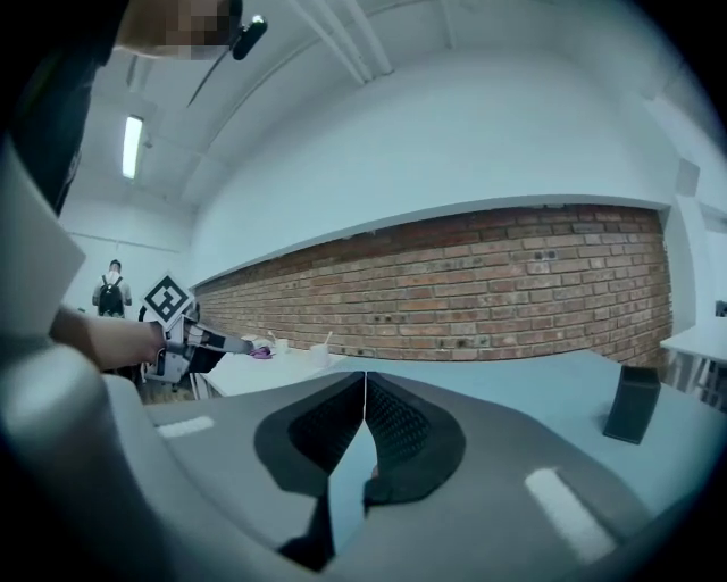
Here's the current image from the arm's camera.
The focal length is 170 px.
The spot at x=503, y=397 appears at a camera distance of 13.6 in.
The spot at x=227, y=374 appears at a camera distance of 22.9 in.
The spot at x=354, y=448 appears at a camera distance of 10.4 in.
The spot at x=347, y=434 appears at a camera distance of 3.4 in.
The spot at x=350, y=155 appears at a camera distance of 31.8 in.
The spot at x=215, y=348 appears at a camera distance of 7.9 in.
